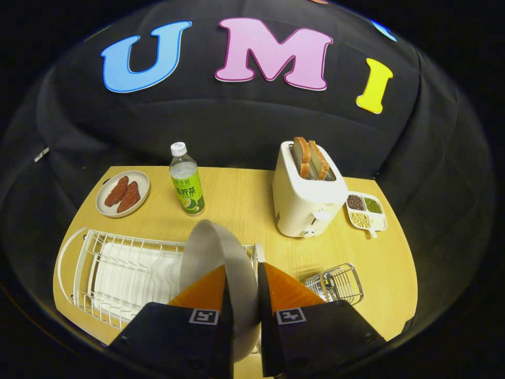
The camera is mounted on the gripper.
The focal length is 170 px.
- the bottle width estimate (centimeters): 5.7
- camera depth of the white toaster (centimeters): 28.9
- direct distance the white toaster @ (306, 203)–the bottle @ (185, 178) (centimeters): 23.4
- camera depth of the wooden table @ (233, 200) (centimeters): 47.0
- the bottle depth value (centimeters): 32.0
